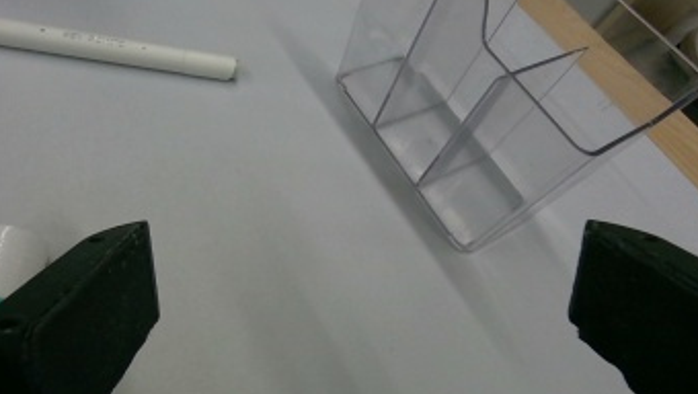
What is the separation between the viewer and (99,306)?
0.228 ft

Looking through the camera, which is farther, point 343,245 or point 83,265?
point 343,245

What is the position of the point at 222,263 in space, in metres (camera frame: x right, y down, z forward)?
(-0.054, 0.029, 0.189)

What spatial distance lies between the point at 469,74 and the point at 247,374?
148mm

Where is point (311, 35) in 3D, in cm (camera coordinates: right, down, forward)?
(-2.4, -9.9, 27.6)

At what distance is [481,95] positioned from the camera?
0.591 ft

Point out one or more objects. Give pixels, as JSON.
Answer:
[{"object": "clear organizer", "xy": [506, 93]}]

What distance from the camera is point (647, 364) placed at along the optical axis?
0.076 m

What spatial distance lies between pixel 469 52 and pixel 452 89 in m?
0.017

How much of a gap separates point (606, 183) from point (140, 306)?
28.0cm

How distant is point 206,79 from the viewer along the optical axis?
0.777 ft

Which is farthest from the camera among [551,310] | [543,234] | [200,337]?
[543,234]

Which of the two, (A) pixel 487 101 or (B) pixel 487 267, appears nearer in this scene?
(A) pixel 487 101

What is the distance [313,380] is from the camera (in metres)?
0.175

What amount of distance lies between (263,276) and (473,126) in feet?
0.358

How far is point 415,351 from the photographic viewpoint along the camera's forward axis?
19.3 centimetres

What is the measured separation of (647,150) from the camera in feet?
1.008

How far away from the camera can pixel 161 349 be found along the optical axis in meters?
0.165
